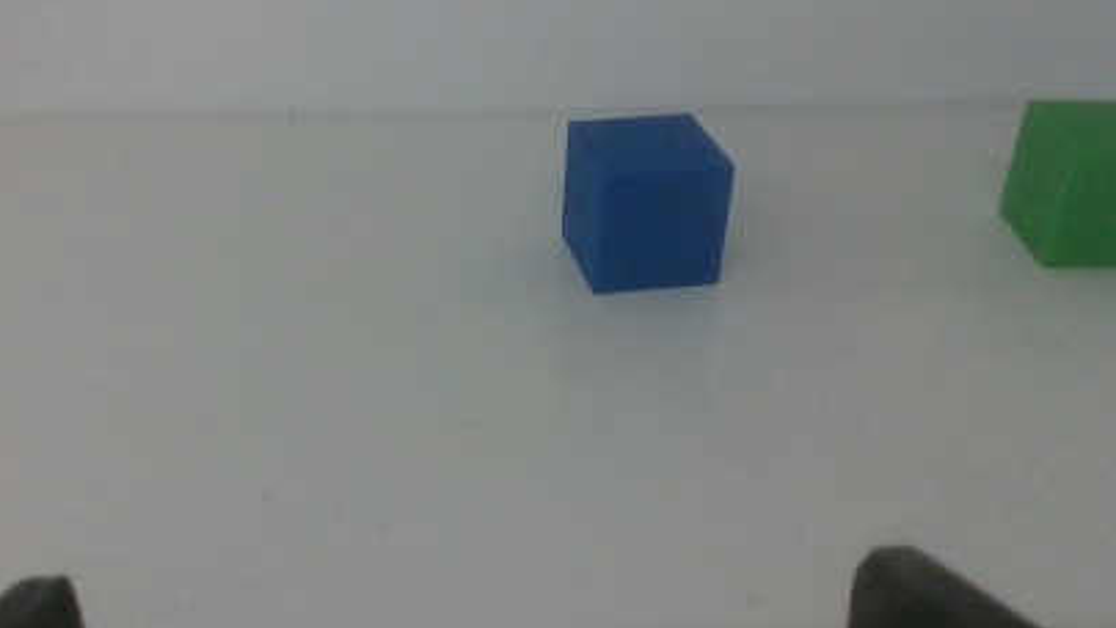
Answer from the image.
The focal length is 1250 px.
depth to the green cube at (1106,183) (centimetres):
47.6
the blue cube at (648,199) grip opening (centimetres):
6.4
